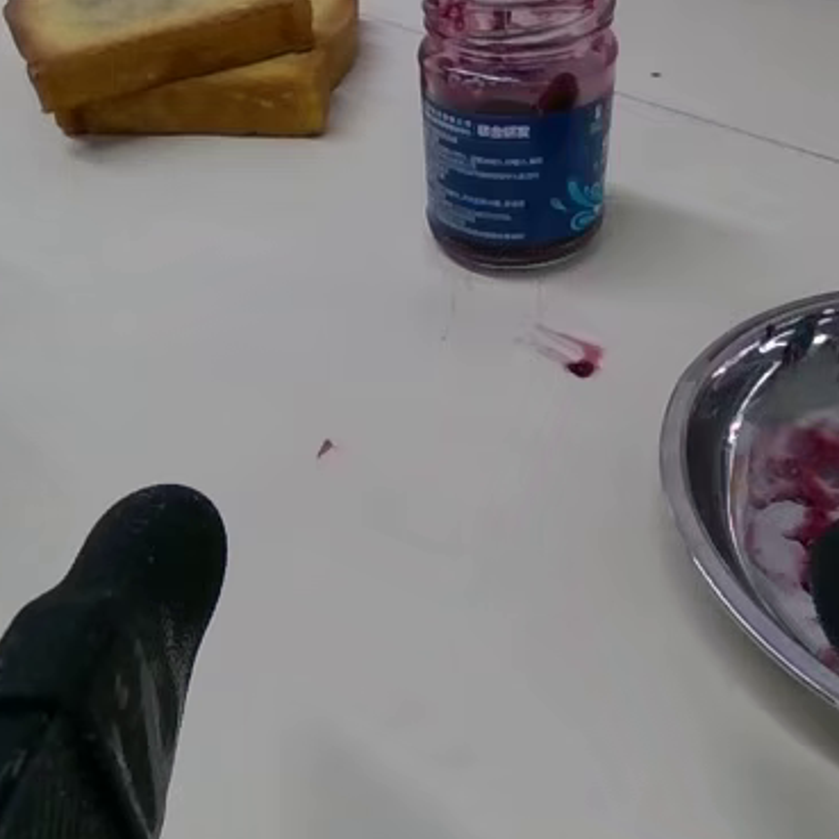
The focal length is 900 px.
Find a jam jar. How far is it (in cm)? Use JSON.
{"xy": [517, 53], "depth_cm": 23.6}
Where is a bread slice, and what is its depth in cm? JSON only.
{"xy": [123, 23], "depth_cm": 34.8}
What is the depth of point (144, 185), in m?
0.334
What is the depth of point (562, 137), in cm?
25.1
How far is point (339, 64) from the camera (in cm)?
38.5
